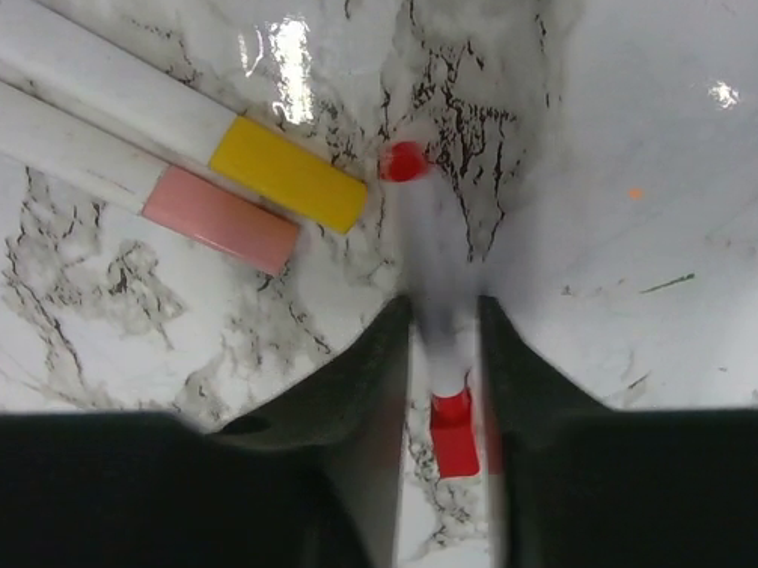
Do you know how wide the yellow cap is in m? Tell me briefly.
Answer: In reality, the yellow cap is 0.012 m wide.
In this picture, how far from the camera is the red-tipped pen in m? Answer in a sentence.
Answer: The red-tipped pen lies at roughly 0.139 m from the camera.
Depth to the yellow cap, please. Use m. Answer in a sentence.
Answer: From the viewpoint of this photo, the yellow cap is 0.119 m away.
Give me the longest visible dimension of the yellow cap. Use m. Answer in a sentence.
Answer: The actual length of the yellow cap is close to 0.030 m.
Using depth, how far is the yellow cap located at (x=287, y=172) from the red-tipped pen located at (x=430, y=243) in m? Answer in a sentence.
Answer: A string stretched from the yellow cap to the red-tipped pen would measure 0.037 m.
